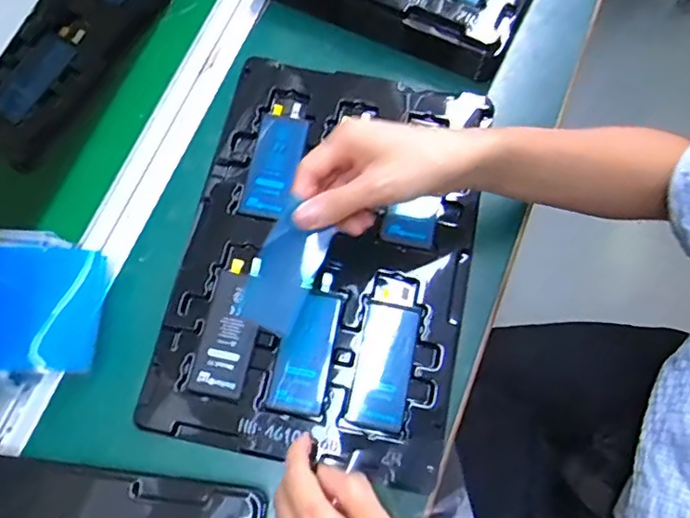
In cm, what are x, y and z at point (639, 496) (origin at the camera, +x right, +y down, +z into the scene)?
(19.2, 15.5, 38.0)

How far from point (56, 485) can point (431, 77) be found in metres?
0.447

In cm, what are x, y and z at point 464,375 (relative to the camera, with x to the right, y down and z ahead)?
(9.4, 9.2, 45.8)

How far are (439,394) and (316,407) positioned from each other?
3.69 inches

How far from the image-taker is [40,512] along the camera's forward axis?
1.294 ft

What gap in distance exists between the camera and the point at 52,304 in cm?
43.6

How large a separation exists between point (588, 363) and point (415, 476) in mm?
280

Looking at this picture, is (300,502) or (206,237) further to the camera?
(206,237)

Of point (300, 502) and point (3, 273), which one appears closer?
point (300, 502)

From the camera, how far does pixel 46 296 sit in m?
0.437

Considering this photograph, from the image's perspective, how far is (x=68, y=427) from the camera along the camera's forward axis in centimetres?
44.8

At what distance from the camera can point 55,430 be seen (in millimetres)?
447

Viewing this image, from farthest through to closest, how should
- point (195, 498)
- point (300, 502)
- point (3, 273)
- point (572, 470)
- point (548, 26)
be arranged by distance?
point (548, 26) → point (572, 470) → point (3, 273) → point (195, 498) → point (300, 502)

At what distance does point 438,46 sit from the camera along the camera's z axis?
0.516 metres

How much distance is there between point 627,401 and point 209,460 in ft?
1.334

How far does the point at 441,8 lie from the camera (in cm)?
50.0

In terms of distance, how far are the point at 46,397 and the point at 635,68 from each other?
1.432 m

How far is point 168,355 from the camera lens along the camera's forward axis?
453 mm

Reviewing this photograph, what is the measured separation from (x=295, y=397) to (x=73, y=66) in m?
0.372

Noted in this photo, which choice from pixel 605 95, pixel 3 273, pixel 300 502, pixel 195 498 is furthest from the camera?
pixel 605 95

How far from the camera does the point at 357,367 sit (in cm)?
45.6

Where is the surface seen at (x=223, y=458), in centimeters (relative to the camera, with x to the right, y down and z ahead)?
(-9.1, 14.9, 43.6)

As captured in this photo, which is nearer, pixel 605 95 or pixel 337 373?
pixel 337 373
